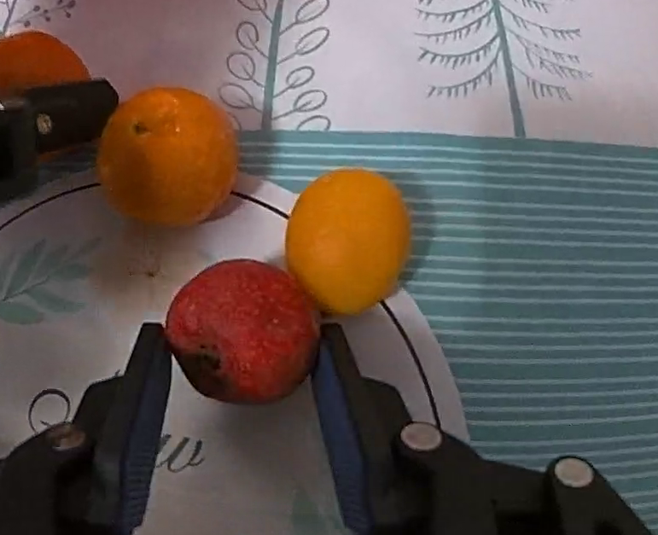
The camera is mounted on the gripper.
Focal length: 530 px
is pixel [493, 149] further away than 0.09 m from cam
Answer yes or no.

yes

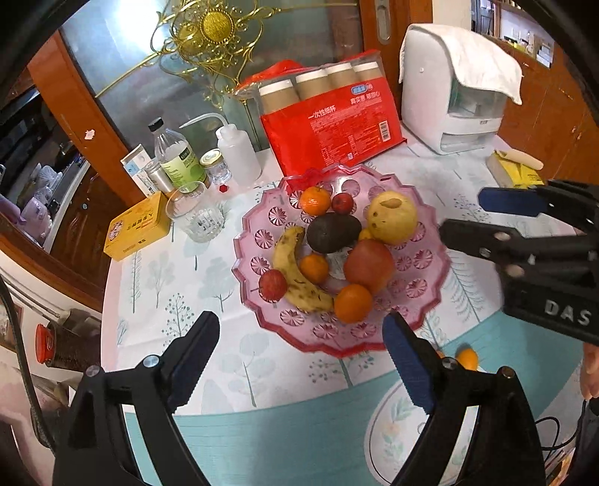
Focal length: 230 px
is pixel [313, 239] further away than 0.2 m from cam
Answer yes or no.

yes

